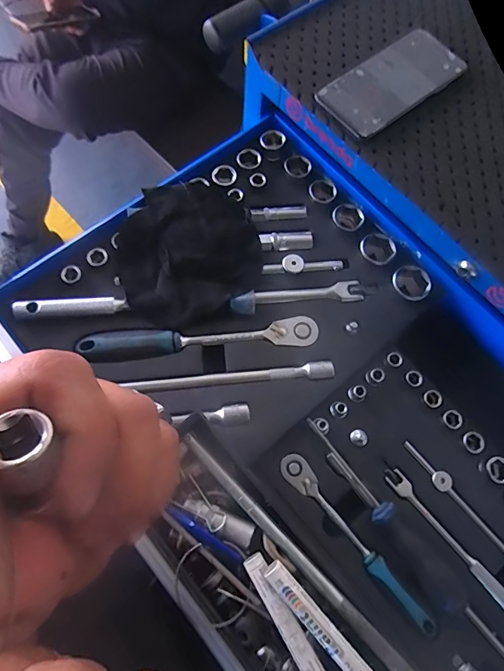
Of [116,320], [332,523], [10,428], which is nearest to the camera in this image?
[10,428]

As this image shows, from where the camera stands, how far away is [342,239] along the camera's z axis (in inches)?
18.78

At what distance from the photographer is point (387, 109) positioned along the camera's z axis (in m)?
0.425

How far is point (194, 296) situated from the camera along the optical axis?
43.4cm

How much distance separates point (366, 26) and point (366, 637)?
593 millimetres

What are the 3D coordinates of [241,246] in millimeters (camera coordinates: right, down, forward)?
(-11, -97, 462)

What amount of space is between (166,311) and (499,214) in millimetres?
336

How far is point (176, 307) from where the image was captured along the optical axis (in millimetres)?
434

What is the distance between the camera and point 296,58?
1.470 feet

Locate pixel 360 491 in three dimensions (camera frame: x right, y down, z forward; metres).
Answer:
(0.102, 0.148, 0.401)

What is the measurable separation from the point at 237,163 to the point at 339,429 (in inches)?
12.51

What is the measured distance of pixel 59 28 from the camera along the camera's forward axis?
91.5cm

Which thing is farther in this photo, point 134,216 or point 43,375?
point 134,216

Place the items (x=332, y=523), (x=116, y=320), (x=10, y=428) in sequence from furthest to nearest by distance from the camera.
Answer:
1. (x=116, y=320)
2. (x=332, y=523)
3. (x=10, y=428)

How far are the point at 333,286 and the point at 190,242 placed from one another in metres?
0.161

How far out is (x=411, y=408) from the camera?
0.421m

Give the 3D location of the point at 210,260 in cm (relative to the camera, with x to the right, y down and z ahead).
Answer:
(-4.4, -7.9, 44.6)

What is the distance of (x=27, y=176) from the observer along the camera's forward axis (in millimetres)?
1183

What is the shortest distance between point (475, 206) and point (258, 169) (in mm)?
234

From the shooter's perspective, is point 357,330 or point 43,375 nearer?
point 43,375

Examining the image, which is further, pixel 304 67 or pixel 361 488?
pixel 304 67

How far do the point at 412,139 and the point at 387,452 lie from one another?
1.030 ft

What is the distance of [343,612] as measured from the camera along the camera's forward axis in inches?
12.38
